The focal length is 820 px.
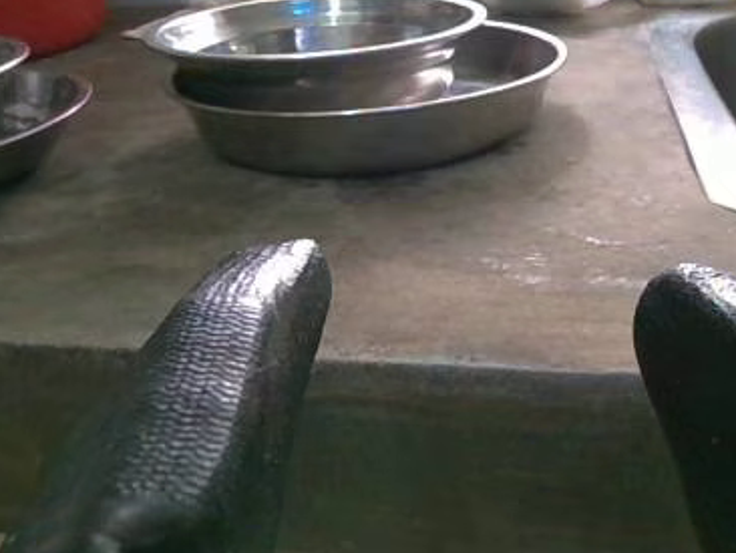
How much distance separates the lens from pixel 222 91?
1.090ft

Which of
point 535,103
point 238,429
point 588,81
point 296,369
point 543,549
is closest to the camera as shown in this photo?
point 238,429

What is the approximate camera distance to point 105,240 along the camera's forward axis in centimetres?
29.9

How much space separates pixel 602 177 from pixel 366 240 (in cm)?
10.0

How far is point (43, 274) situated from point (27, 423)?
0.051m

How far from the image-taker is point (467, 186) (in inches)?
12.38

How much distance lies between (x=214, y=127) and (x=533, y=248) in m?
0.148

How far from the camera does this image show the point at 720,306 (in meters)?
0.085

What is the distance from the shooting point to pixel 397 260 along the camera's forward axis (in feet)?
0.863

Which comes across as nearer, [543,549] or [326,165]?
[543,549]

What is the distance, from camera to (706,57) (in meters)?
0.532

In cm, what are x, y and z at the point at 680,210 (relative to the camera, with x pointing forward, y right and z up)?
(27.9, 11.1, 2.3)

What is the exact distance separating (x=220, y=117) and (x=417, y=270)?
0.117 m

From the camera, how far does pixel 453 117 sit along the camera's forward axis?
0.309 metres

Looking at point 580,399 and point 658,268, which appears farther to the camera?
point 658,268

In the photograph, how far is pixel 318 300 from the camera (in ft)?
0.332

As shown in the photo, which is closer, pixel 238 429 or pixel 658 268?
pixel 238 429

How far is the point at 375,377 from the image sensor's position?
0.215 meters

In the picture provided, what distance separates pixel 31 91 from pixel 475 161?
204mm

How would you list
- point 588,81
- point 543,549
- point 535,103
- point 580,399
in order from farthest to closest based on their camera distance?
point 588,81 → point 535,103 → point 543,549 → point 580,399

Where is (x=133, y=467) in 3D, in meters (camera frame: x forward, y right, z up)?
(0.061, -0.017, -0.013)

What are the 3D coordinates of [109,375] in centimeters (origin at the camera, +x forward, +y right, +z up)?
(23.8, -7.2, -2.7)

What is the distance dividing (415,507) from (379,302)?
0.190 ft
